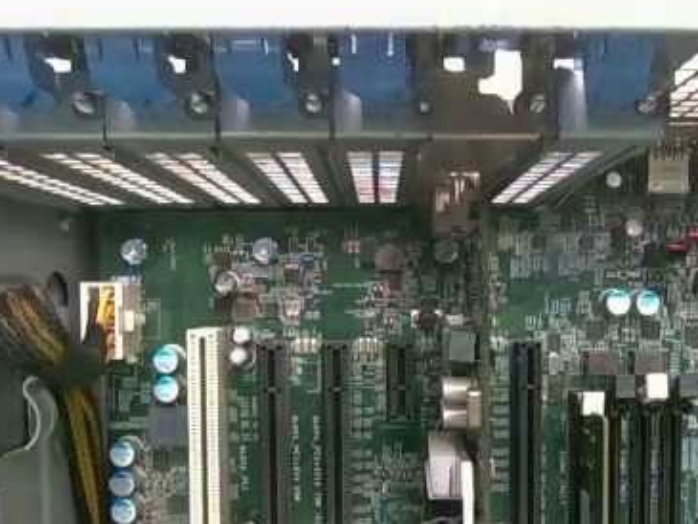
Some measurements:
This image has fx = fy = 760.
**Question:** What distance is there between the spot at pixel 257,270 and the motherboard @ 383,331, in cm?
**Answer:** 4.5

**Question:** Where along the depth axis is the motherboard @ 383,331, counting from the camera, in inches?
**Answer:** 9.6

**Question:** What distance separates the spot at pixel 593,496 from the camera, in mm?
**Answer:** 227

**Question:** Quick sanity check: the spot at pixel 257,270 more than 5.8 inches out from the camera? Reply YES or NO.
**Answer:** YES.

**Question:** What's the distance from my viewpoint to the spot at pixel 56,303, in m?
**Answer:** 0.233

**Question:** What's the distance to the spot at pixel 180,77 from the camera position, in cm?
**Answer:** 13.8

